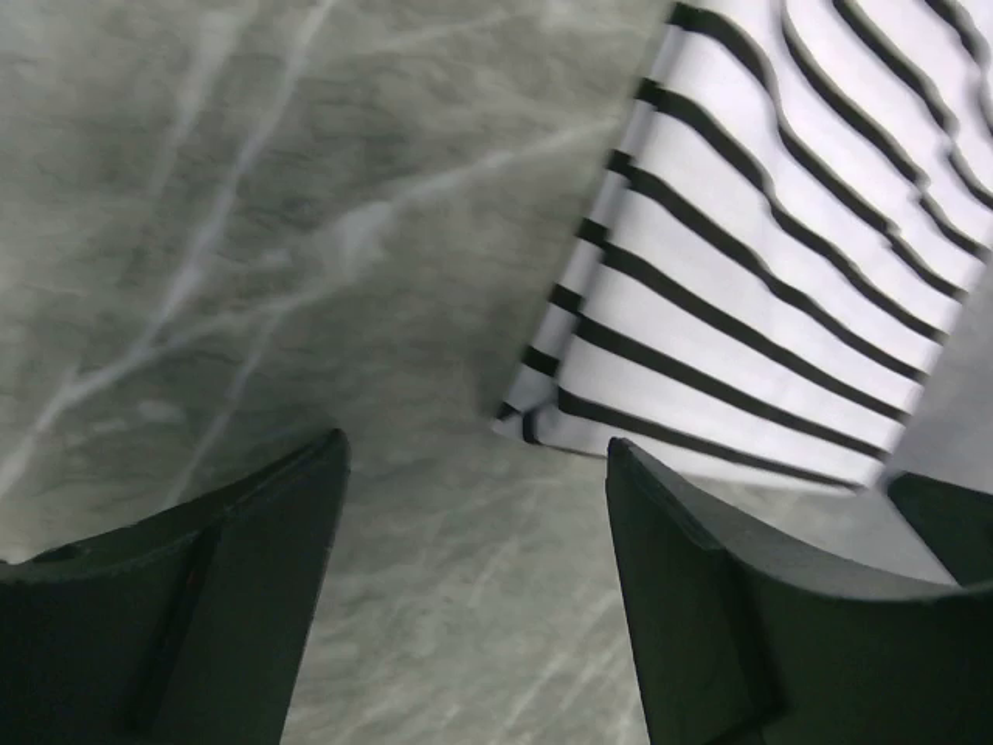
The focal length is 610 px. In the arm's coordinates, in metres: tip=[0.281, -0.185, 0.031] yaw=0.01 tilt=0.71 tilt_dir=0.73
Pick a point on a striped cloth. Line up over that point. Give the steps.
Striped cloth: at (778, 263)
Going straight down, the gripper lands at: (434, 416)
Offset right in the picture ≈ 0.108 m
Offset up in the picture ≈ 0.033 m
Picture right, in the arm's axes = (cos(yaw), sin(yaw)) = (cos(0.01), sin(0.01)) = (1.000, 0.010)
Picture up, in the arm's axes = (-sin(yaw), cos(yaw)) = (-0.010, 1.000)
Move = offset right × picture right + offset up × picture up = 0.108 × (1.000, 0.010) + 0.033 × (-0.010, 1.000) = (0.108, 0.034) m
Goal = tip + move = (0.281, -0.185) + (0.108, 0.034) = (0.389, -0.151) m
Distance to move = √(0.108² + 0.034²) = 0.113 m
Lined up to begin with (within 0.02 m)? 0.113 ≥ 0.02, so no
